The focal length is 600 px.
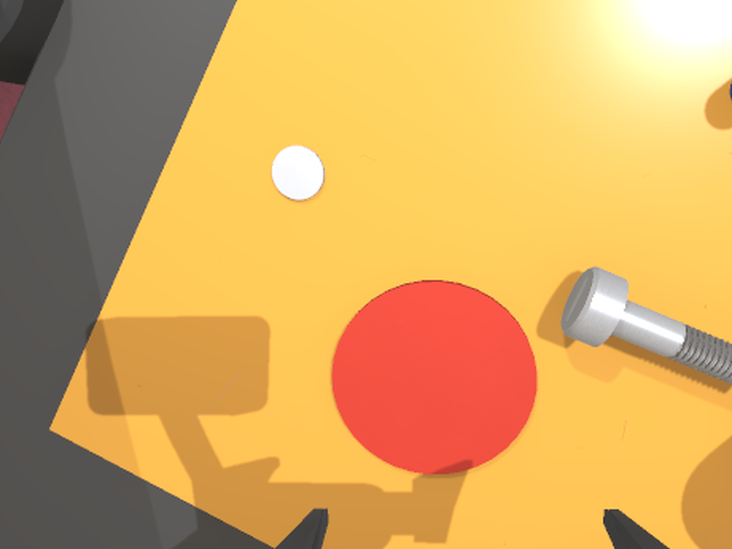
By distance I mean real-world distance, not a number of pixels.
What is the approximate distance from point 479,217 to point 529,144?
0.035m

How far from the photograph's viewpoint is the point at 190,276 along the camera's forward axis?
10.79 inches

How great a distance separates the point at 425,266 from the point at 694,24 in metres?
0.139

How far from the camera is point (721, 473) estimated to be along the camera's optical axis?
0.253 metres

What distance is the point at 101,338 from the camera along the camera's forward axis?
0.287 metres

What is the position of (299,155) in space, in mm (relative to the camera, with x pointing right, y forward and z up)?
(-26, 254, 49)

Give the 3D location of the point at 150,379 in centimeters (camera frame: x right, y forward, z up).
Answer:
(-10.0, 28.7, -5.0)

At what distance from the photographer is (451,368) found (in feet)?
0.851

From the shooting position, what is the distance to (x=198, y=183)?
0.871ft

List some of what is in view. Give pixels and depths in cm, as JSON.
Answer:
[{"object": "coin", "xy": [298, 172], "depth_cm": 25.6}, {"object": "coaster", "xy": [435, 377], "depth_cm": 26.1}, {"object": "bolt", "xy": [611, 314], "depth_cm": 21.8}]

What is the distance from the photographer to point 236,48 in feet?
0.828

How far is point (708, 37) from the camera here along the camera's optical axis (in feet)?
0.733

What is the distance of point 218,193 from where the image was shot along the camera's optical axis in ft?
0.869
